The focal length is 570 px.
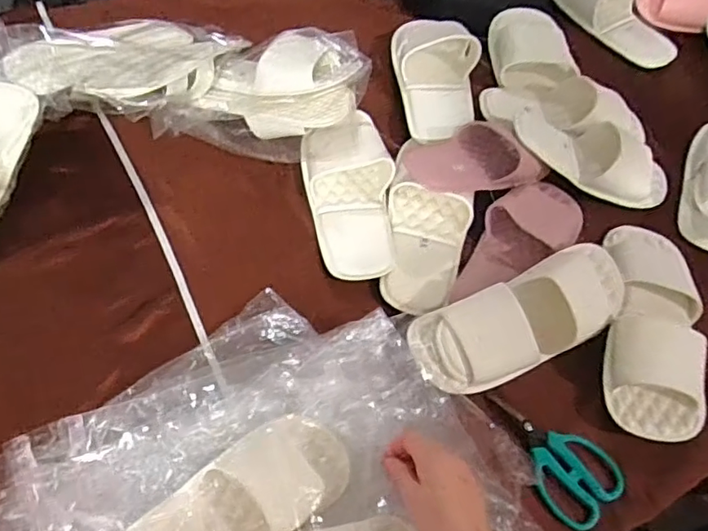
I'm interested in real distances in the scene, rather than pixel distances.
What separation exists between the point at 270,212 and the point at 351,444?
0.315 metres

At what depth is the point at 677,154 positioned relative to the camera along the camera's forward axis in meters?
0.874

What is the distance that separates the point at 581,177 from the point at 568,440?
34.3 centimetres

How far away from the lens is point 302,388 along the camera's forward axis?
0.571 meters

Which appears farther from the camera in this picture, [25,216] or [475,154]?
[475,154]

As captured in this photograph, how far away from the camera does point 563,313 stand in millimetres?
608

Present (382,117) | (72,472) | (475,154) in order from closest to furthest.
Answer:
(72,472) → (475,154) → (382,117)

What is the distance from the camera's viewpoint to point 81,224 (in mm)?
674

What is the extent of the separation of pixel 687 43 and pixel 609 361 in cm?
59.3

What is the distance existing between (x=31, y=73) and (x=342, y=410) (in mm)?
544

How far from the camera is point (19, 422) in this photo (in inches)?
21.36

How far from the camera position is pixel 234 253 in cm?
68.6

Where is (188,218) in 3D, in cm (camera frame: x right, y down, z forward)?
(-20.9, -6.0, 70.3)

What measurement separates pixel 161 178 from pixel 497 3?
59.8cm

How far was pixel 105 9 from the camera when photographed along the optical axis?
0.989 meters

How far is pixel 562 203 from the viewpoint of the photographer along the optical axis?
29.03 inches

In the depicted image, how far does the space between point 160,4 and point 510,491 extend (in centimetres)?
95.2

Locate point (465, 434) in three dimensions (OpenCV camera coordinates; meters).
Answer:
(0.106, 0.162, 0.554)

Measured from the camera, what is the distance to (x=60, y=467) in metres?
0.484

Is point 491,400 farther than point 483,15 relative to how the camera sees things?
No

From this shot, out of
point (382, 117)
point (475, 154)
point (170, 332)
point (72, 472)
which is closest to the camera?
point (72, 472)

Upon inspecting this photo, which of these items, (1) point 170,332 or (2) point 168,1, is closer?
(1) point 170,332

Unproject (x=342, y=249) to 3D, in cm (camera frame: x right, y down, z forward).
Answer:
(-1.6, -2.0, 69.6)
